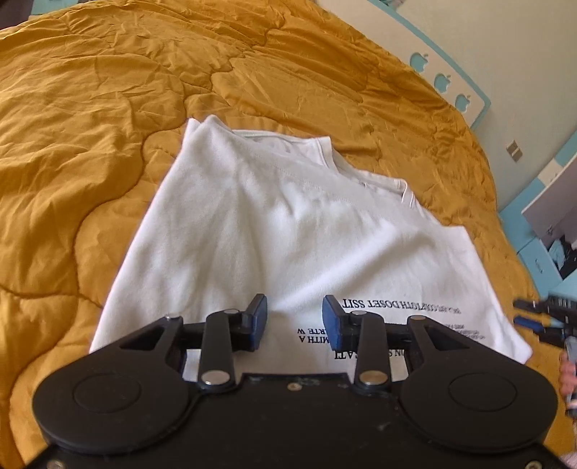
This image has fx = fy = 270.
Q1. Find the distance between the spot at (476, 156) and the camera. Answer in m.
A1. I'd say 0.973 m.

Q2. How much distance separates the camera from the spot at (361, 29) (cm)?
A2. 94.1 cm, roughly.

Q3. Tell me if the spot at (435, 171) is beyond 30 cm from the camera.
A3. Yes.

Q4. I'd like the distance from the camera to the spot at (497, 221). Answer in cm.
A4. 86.1 cm, roughly.

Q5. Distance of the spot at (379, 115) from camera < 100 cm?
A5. Yes.

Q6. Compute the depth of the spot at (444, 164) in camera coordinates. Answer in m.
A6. About 0.838 m.

